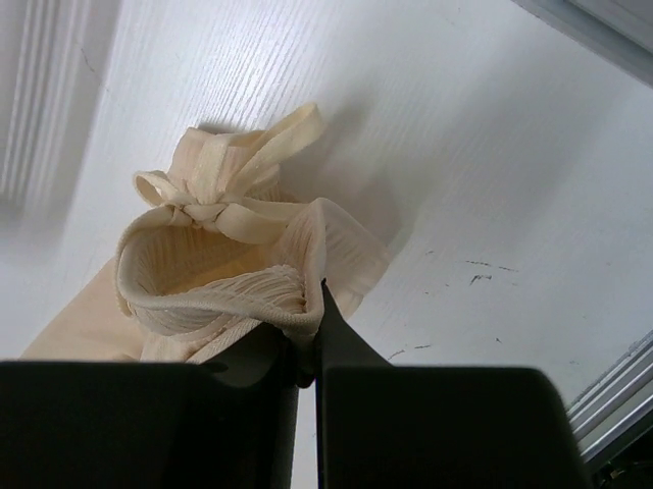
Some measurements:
I'd like the distance from the camera to the spot at [72, 302].
1. 320mm
2. 1987mm
3. 589mm
4. 1081mm
1
What's the length of the vector from the spot at [382, 336] to the spot at [112, 245]?
1. 213mm
2. 365mm
1
Roughly how much farther back than the spot at [564, 100] is the spot at [4, 216]?
1. 67mm
2. 141mm
1
More than 540mm between the camera and the spot at [112, 245]?
1. Yes
2. No
2
Looking at this photo, what's the depth of the spot at [76, 330]?
1. 501mm
2. 757mm
3. 331mm
4. 1144mm
3
